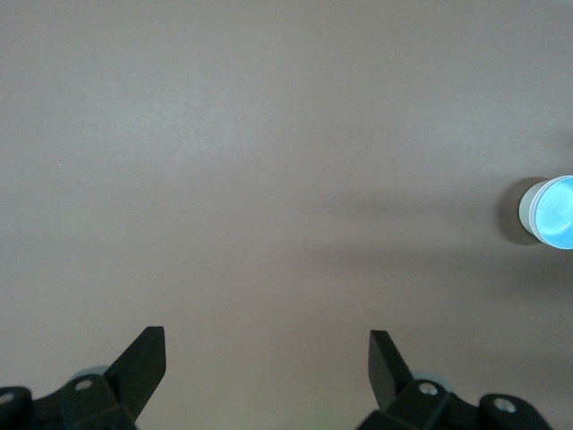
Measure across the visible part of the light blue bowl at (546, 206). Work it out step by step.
Actual span ≈ 10.3 cm
Opposite edges: (546, 181), (546, 244)
Span in the image = 244 - 181 = 63 px
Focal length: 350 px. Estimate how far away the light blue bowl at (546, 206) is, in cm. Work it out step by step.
Distance = focal length · actual span / span in the image = 350 · 10.3 / 63 = 57.2 cm
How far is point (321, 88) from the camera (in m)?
0.574
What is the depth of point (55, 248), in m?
0.620
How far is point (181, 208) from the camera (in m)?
0.607
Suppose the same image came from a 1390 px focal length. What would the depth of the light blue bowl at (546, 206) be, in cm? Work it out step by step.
Distance = focal length · actual span / span in the image = 1390 · 10.3 / 63 = 227.3 cm
